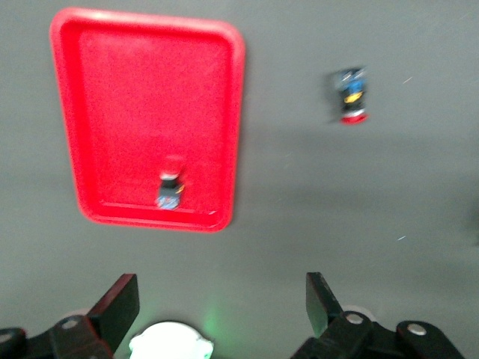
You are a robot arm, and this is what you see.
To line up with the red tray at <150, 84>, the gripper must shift left.
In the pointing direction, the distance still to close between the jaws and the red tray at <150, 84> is 29cm.
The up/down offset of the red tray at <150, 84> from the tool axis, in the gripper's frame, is 19cm up.
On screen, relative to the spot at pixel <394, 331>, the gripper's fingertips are higher.
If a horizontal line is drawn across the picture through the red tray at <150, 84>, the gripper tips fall below it.
